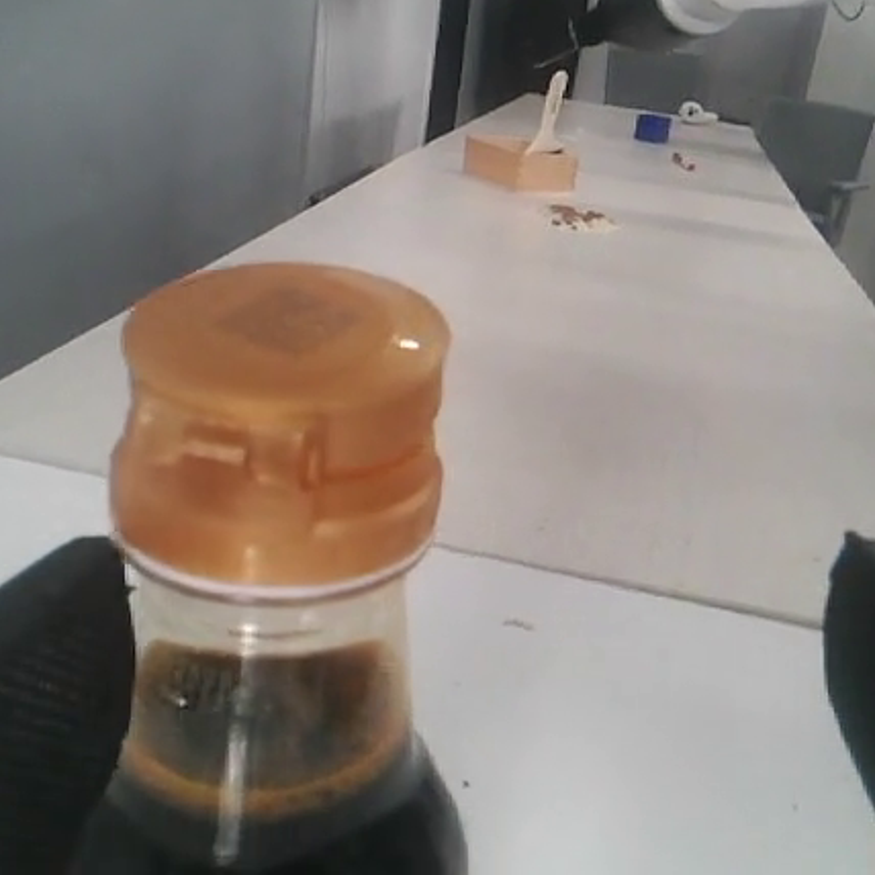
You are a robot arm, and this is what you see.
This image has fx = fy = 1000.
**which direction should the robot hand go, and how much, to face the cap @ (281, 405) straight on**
It needs 1 in left and 1 in up.

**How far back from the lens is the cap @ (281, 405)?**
Close to 4 in.

